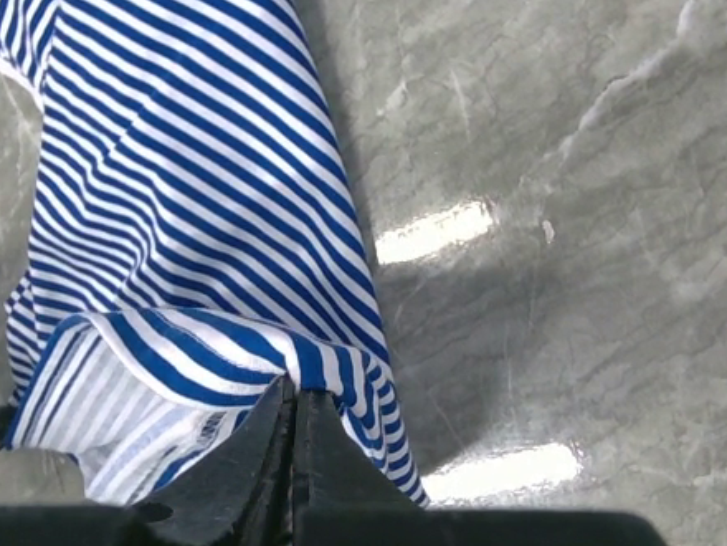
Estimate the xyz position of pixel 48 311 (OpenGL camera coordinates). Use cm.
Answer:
(-18.0, -2.2, -35.9)

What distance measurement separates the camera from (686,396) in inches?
9.39

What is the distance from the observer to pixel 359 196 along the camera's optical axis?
0.289m

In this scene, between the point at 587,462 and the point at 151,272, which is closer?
the point at 587,462

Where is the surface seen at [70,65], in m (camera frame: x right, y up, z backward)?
(-0.144, 0.102, -0.316)

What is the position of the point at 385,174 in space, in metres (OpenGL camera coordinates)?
(0.009, 0.042, -0.283)

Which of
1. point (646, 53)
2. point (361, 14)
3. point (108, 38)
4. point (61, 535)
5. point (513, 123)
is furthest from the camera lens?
point (108, 38)

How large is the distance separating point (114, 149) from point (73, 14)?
66 mm

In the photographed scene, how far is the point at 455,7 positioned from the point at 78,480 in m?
0.343

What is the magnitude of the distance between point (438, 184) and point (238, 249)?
0.311ft

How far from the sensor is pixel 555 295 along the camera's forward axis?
25.6 cm

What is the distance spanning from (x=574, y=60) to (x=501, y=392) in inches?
5.12

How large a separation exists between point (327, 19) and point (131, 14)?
92 millimetres

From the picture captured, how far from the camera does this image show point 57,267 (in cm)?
35.5

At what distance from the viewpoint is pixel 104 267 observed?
0.338 m

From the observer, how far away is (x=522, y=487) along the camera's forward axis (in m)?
0.267

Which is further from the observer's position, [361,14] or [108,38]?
[108,38]

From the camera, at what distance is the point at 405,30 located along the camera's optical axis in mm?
274

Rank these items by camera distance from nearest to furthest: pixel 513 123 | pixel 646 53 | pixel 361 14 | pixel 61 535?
pixel 61 535
pixel 646 53
pixel 513 123
pixel 361 14

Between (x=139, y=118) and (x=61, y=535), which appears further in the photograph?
(x=139, y=118)

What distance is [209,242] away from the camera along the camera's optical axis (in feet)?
0.991

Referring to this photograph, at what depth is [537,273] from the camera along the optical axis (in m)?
0.258

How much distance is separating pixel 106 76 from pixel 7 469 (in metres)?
0.284
